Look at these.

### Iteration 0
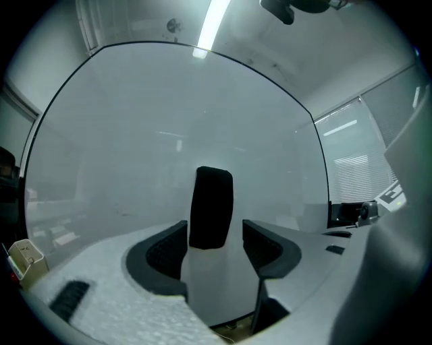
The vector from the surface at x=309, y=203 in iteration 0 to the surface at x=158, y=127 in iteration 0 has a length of 0.438 m.

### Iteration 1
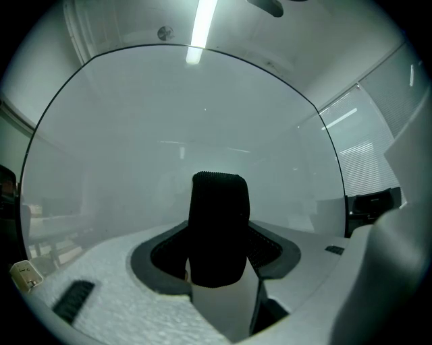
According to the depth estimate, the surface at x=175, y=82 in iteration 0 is 0.167 m from the camera.
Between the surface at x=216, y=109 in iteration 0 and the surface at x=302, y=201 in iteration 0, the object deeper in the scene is the surface at x=302, y=201 in iteration 0.
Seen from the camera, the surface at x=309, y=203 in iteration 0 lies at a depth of 0.252 m.
